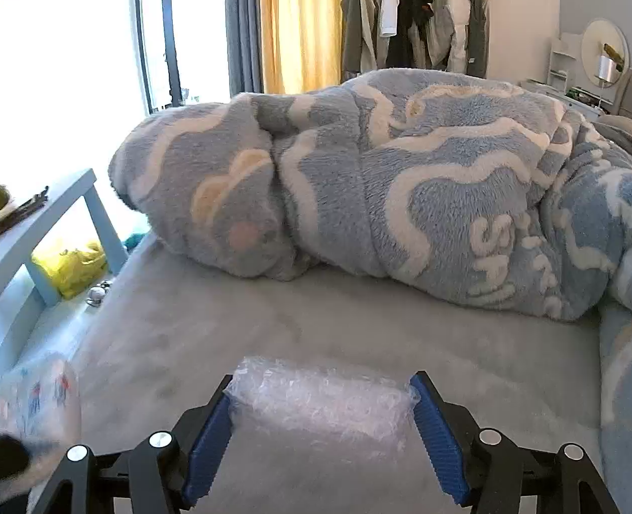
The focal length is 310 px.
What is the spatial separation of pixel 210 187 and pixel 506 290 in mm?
252

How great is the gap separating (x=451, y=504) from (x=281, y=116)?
1.010 ft

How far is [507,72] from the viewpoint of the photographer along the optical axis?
62.32 inches

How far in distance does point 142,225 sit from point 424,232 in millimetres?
1333

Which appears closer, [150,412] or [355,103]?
[150,412]

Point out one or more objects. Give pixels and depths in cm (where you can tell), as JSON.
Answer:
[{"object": "rumpled blue-and-white fleece blanket", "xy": [426, 183], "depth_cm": 22.3}, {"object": "bed", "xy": [326, 319], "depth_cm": 24.0}, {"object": "yellow bag", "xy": [70, 264], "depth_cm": 88.4}, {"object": "pale blue table", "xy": [63, 200]}]

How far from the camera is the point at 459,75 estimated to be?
0.281 meters

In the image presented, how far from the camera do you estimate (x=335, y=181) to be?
23.2 cm

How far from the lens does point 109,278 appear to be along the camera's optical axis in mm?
970

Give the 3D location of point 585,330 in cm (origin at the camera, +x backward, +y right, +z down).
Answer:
(-21.9, 27.4, 6.3)

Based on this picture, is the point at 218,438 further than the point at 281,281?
No

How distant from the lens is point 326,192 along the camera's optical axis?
23.1cm

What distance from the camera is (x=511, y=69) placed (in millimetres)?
1562

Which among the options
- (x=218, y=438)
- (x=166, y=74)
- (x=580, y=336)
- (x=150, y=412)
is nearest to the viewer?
(x=218, y=438)

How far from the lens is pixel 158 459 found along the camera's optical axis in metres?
0.058

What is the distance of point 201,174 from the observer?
0.209m

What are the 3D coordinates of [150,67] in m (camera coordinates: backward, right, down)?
(-1.688, -1.181, -1.414)

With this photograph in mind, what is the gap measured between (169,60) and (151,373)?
2.289 metres
